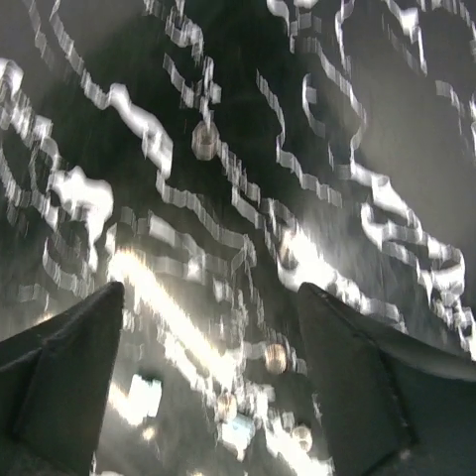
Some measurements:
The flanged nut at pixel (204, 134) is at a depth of 8.2 inches.
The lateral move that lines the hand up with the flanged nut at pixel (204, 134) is 0.1 inches left.
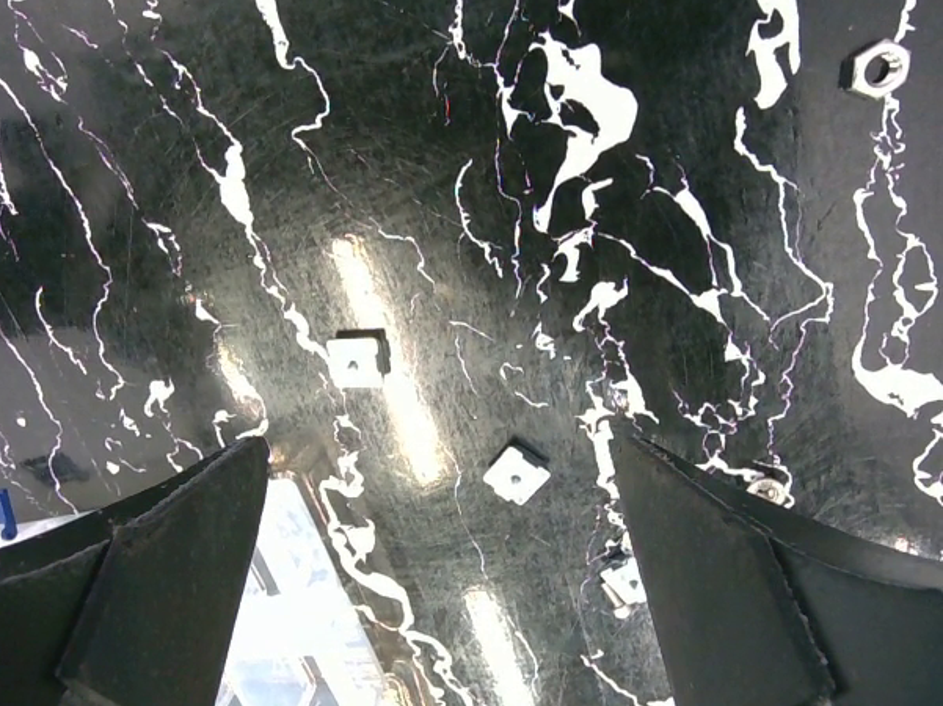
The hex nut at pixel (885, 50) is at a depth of 6.4 inches.
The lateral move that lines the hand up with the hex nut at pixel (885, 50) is 4.7 inches right.
